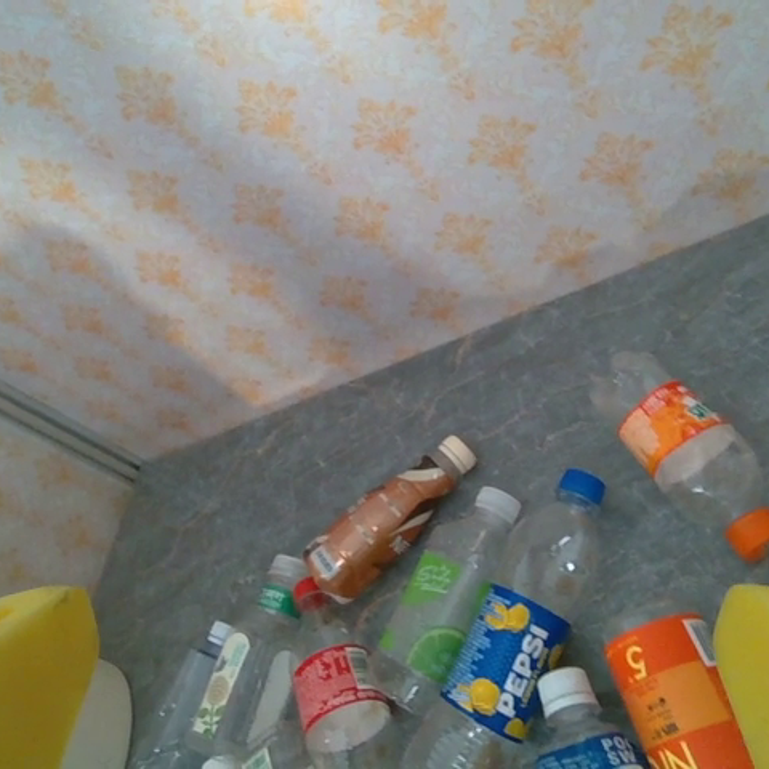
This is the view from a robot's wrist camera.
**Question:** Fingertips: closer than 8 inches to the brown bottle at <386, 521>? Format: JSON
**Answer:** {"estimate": false}

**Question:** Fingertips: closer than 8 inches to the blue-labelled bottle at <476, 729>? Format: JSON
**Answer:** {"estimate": false}

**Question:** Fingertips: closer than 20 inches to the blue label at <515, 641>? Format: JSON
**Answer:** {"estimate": true}

